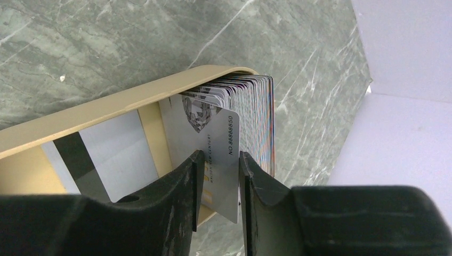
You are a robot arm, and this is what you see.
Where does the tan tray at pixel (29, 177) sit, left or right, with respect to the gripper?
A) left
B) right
A
